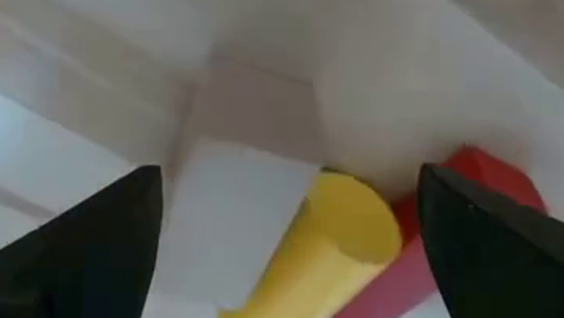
The end effector reaches the yellow cylinder at x=309, y=264 with its fingertips after moving 0.007 meters to the right, 0.033 meters down and 0.017 meters forward.
The approach depth from the fingertips to the pale wood block at x=245, y=155 is about 0.005 meters.
To center the pale wood block at x=245, y=155 on the tool axis, the gripper moves 0.010 meters to the left and 0.005 meters up.
